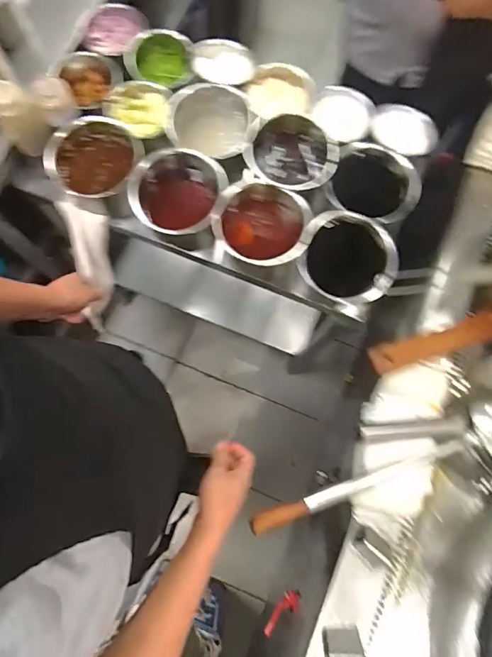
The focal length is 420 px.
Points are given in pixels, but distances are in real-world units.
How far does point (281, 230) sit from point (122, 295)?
91.3cm

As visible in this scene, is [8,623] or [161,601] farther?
[161,601]

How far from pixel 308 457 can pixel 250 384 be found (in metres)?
0.33

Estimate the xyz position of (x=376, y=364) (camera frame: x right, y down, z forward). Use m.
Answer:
(0.182, 0.050, 0.580)

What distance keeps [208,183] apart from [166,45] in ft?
0.97

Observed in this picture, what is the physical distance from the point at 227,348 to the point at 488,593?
1068mm

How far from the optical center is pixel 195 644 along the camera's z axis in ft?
3.38

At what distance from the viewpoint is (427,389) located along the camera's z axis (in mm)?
757

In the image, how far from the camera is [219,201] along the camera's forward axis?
73.1 cm

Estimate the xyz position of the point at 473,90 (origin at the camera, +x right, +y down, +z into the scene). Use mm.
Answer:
(541, -564, 991)

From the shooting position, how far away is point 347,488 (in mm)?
646

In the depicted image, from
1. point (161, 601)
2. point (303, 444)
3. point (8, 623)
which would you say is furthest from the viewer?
point (303, 444)

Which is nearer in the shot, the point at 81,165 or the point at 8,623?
the point at 8,623

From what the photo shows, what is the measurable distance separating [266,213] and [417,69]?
0.47m

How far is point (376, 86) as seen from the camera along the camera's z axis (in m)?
0.95

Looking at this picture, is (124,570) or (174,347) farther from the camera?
(174,347)

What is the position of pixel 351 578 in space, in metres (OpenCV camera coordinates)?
(0.168, 0.396, 0.663)

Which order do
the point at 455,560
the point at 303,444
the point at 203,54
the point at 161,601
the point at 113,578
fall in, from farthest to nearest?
the point at 303,444 → the point at 203,54 → the point at 455,560 → the point at 161,601 → the point at 113,578

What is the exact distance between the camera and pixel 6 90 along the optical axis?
64.3 cm

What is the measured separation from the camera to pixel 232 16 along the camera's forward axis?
1529mm

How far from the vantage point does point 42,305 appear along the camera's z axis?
616mm

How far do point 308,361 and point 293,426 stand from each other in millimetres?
237

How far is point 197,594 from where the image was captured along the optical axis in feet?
1.49
